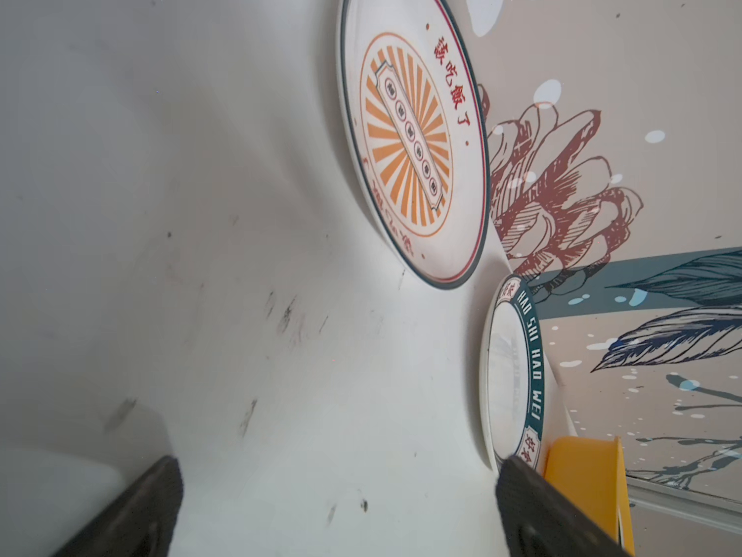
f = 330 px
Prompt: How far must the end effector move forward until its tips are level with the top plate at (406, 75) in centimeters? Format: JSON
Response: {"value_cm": 17.0}

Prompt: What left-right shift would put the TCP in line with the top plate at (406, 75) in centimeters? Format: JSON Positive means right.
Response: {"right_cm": 4.5}

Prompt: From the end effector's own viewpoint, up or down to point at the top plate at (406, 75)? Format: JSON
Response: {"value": "up"}

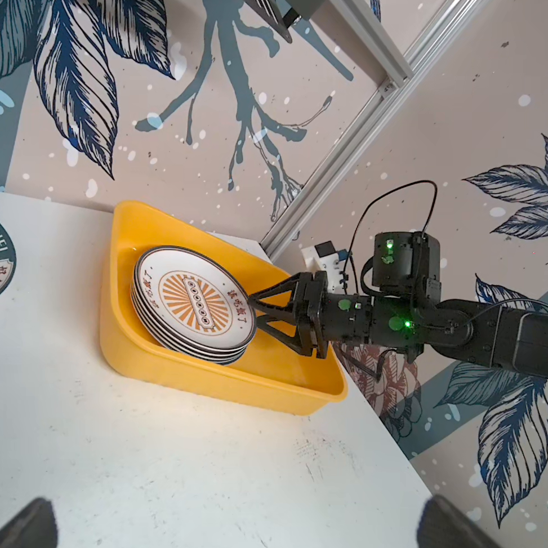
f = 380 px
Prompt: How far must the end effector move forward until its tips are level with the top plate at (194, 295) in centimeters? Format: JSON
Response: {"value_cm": 41.5}

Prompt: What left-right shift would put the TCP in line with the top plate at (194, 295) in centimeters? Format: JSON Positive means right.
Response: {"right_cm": -5.1}

